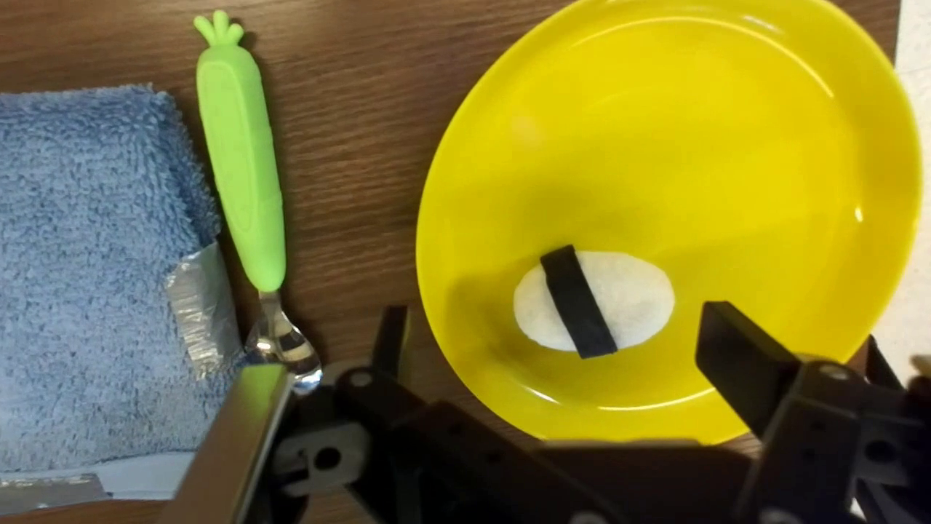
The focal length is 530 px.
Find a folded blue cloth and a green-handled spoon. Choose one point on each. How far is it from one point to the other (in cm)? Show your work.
Folded blue cloth: at (80, 276), depth ≈ 19.2 cm
Green-handled spoon: at (244, 168), depth ≈ 18.9 cm
Gap in the image plane ≈ 7.1 cm
Depth gap = 19.2 − 18.9 = 0.3 cm
Distance = √(gap in the image plane² + depth gap²) = √(7.1² + 0.3²) = 7.1 cm
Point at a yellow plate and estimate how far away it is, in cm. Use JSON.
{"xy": [691, 145], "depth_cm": 20.6}
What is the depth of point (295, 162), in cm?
20.7
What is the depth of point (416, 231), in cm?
19.8
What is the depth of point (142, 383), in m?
0.21
